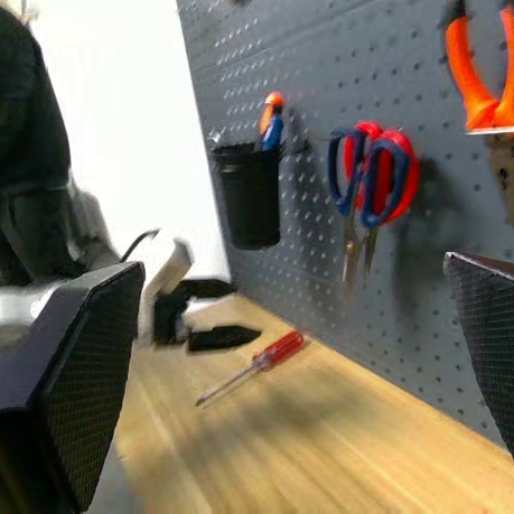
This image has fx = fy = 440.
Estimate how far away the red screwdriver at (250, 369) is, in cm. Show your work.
True size ~ 17.3 cm
Opposite edges: (195, 404), (303, 337)
Size in pixels = sqrt((303 - 195)**2 + (404 - 337)**2) = 127 px
Distance from the camera = focal length * true size / size in pixels = 440 * 17.3 / 127 = 59.9 cm
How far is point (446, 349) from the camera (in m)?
0.408
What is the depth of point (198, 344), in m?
0.438
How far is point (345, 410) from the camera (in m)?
0.477
